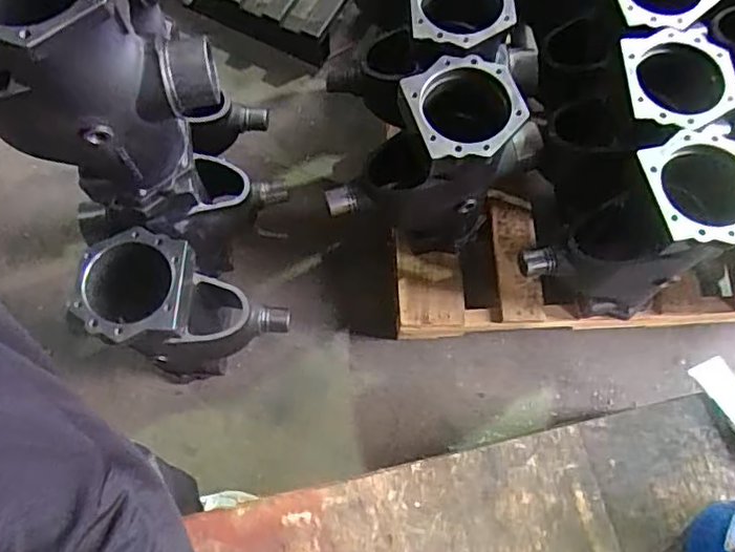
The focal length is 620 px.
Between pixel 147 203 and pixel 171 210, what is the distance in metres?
0.06

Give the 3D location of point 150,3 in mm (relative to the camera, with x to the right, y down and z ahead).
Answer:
(-392, -491, 1123)

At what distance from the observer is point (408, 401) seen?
1380 mm

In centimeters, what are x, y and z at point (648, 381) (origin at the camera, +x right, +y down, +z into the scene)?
(61.0, 22.9, 135.7)

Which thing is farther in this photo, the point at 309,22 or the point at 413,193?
the point at 309,22

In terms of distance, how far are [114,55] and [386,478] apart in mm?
680

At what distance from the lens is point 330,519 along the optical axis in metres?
0.83

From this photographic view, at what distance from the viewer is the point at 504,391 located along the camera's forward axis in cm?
136.4

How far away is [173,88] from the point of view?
958 mm

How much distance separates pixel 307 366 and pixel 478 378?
0.38 m

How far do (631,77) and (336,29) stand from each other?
0.83 metres

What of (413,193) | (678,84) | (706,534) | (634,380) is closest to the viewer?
(706,534)

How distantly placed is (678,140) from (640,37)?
0.580ft

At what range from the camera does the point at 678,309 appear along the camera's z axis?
4.171 feet

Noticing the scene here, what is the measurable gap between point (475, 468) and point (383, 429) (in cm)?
52.9

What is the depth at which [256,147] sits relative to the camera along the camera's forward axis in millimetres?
1570

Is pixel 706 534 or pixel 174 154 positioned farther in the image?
pixel 174 154

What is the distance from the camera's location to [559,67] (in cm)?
118.1

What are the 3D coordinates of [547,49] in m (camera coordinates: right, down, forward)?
(0.341, -0.427, 1.180)

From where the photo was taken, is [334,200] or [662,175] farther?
[334,200]

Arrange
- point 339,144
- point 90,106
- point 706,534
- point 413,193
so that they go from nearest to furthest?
1. point 706,534
2. point 90,106
3. point 413,193
4. point 339,144

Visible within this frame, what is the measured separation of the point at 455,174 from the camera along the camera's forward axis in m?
1.02

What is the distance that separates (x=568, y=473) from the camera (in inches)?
33.34
